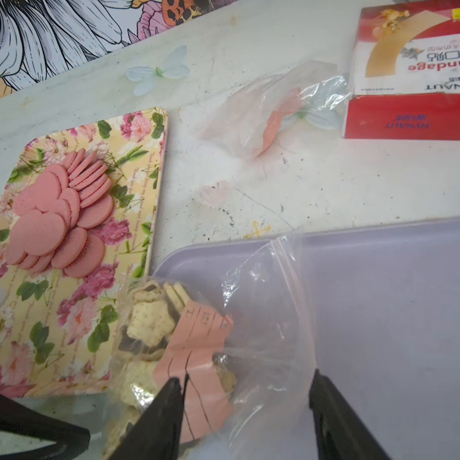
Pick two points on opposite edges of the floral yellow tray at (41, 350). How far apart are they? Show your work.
True size ≈ 29.6 cm
Edge pixels: (34, 396), (83, 125)
Size in pixels = √((83 - 34)² + (396 - 125)²) = 275 px
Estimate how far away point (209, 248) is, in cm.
22.6
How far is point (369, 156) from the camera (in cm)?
24.7
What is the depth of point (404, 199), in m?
0.219
